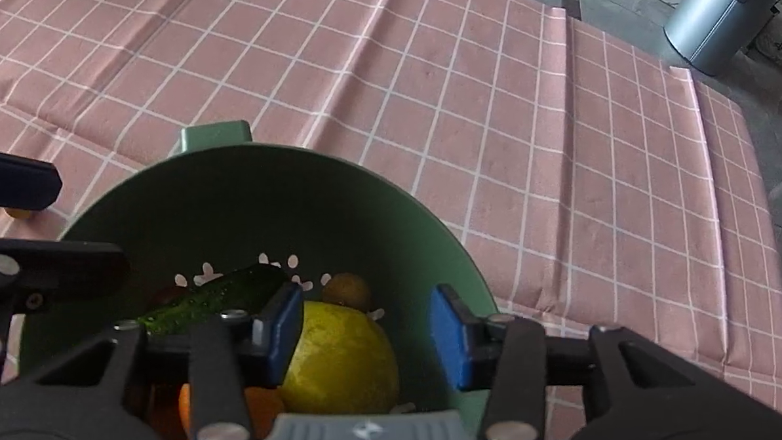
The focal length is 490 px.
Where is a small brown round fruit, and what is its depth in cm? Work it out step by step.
Pixel: (348, 289)
Opposite edges: (326, 284), (370, 295)
Size in pixels = √((370 − 326)² + (295 − 284)²) = 45 px
Physical size ≈ 2.3 cm
Depth = focal length × physical size / size in pixels = 490 × 2.3 / 45 = 25.0 cm
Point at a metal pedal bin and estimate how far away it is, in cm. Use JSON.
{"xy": [716, 4], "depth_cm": 111.2}
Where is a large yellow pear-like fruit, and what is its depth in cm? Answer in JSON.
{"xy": [345, 366], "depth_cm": 19.0}
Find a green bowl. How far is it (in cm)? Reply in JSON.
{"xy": [218, 196], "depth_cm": 22.9}
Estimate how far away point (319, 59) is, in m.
0.375
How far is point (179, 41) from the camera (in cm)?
36.2
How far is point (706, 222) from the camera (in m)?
0.359
